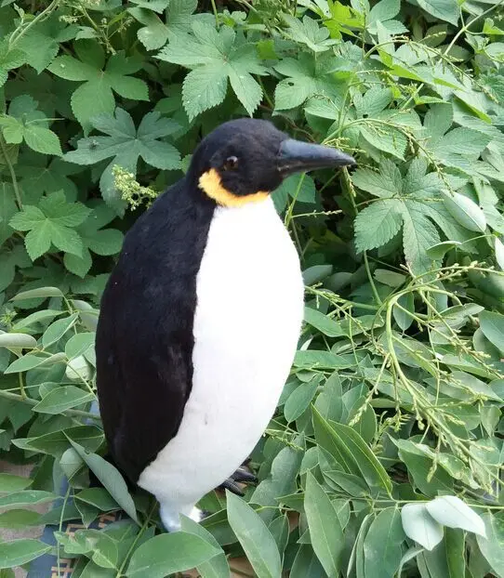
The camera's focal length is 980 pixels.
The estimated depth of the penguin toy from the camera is 81 centimetres.
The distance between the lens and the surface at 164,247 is 82 centimetres.
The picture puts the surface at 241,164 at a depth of 80 centimetres.
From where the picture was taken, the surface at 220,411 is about 85 centimetres away.
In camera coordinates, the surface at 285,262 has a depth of 85 centimetres.
